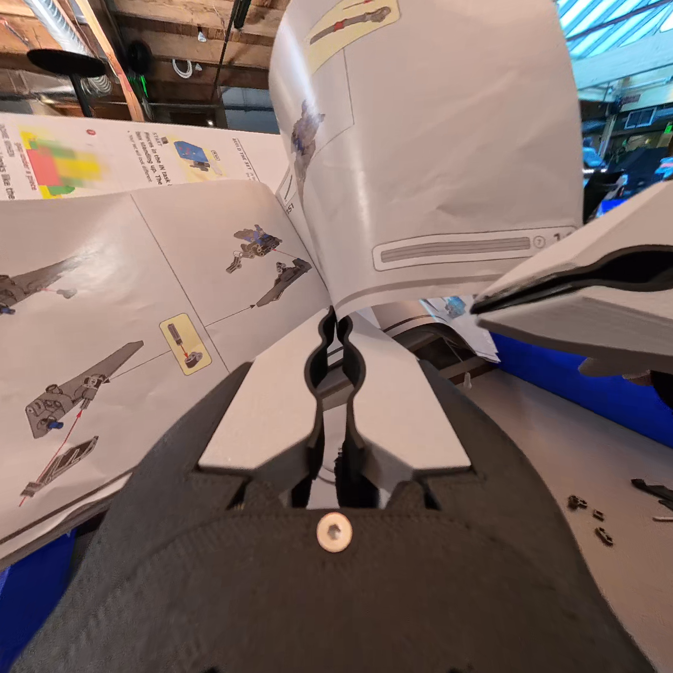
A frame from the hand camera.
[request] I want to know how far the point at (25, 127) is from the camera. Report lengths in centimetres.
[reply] 21.9 centimetres
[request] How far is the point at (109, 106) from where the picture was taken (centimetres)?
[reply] 493.6 centimetres
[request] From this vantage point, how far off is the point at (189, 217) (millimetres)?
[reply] 215 millimetres
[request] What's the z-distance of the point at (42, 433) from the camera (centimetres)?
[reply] 14.7 centimetres
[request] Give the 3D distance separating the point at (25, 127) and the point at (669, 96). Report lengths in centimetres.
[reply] 820.4 centimetres
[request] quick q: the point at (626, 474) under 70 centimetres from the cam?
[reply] yes
